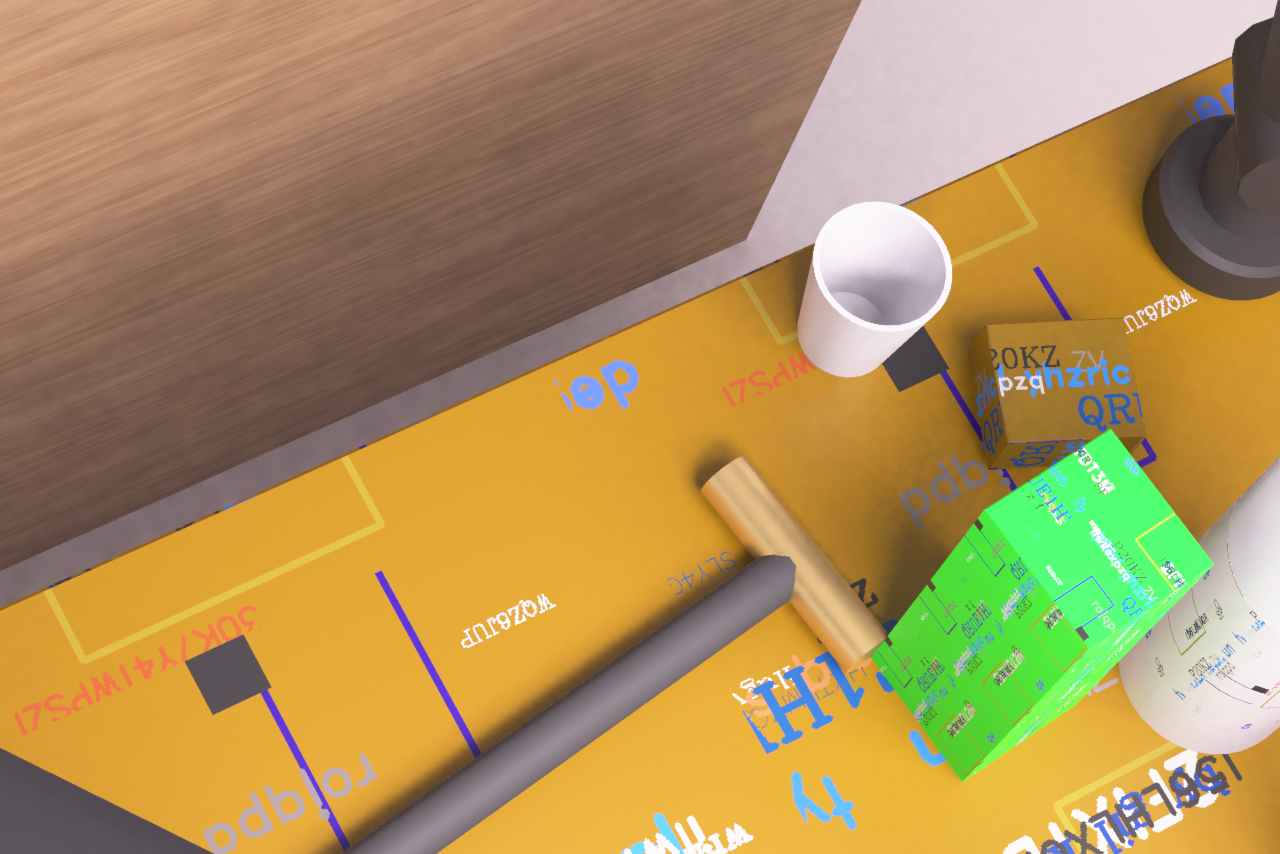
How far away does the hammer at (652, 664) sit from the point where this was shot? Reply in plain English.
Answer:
152 cm, roughly.
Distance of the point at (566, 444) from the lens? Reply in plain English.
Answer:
Maybe 158 cm.
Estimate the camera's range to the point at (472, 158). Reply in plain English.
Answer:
Approximately 214 cm.
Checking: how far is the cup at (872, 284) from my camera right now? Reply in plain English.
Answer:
The camera is 163 cm from the cup at (872, 284).
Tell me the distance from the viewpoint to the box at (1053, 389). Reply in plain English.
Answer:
160 cm.
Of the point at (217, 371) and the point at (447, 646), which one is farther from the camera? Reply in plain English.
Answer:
My answer is the point at (217, 371).
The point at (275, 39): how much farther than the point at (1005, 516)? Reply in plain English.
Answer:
The gap is 44 cm.
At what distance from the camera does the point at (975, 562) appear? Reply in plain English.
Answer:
142 cm, roughly.
